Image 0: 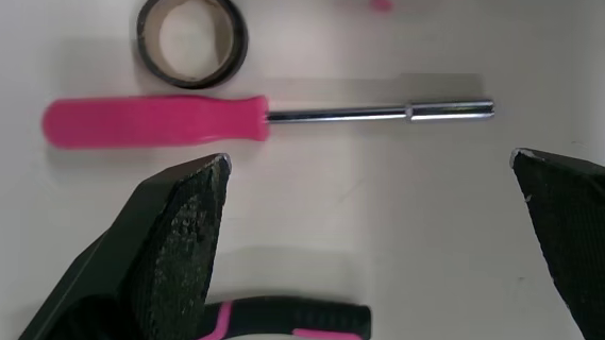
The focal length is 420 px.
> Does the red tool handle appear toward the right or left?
left
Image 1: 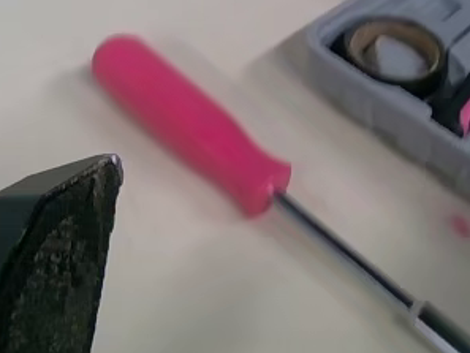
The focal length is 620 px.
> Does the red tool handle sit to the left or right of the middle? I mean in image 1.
left
